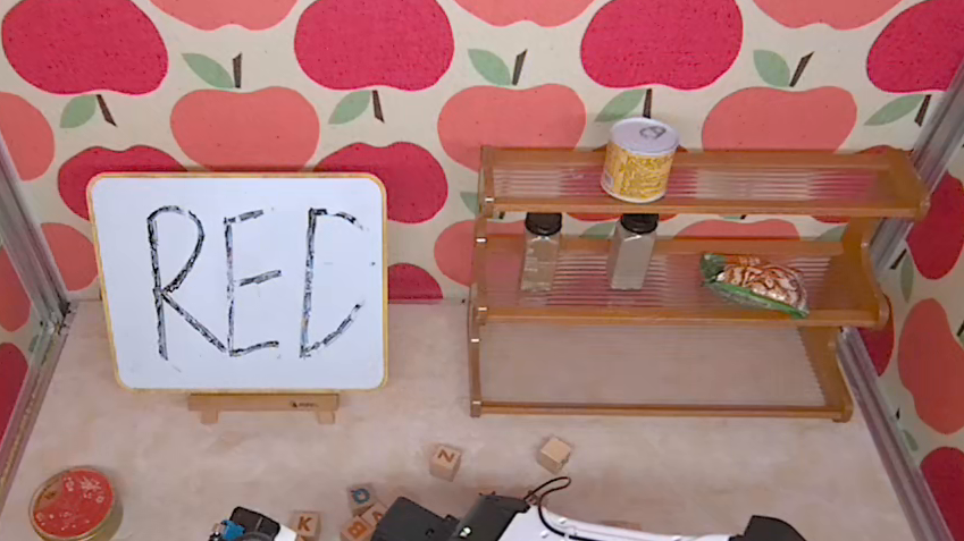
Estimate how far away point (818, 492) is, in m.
1.021
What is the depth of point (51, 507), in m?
0.971
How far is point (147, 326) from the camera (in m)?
1.020
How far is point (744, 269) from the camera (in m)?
0.974
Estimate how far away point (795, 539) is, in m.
0.527
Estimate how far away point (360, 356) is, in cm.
103.6
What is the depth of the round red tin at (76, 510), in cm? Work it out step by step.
Actual size ≈ 10.2 cm
Opposite edges: (33, 527), (120, 494)
Size in the image = sqrt((120 - 33)^2 + (527 - 494)^2) = 93 px
Focal length ≈ 830 px
Depth = focal length * actual size / size in the image = 830 * 10.2 / 93 = 91.0 cm
